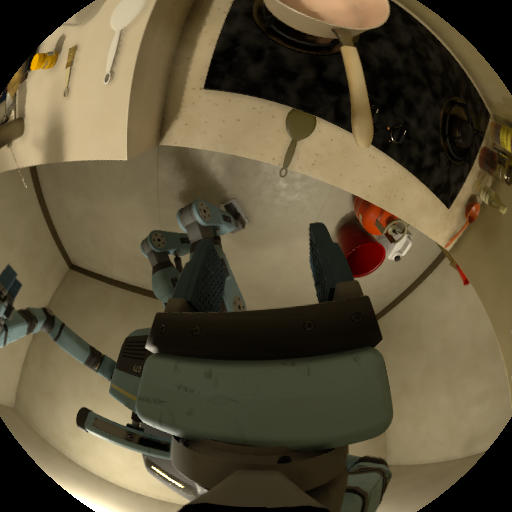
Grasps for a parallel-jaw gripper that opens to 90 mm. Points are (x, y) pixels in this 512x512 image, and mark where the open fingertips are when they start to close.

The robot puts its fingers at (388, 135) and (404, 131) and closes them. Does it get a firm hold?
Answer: Yes

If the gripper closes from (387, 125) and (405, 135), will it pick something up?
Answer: Yes

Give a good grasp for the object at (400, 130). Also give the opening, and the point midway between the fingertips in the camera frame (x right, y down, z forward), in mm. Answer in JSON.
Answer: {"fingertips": [[391, 146], [401, 121]], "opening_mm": 72, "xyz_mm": [329, -286, 266]}

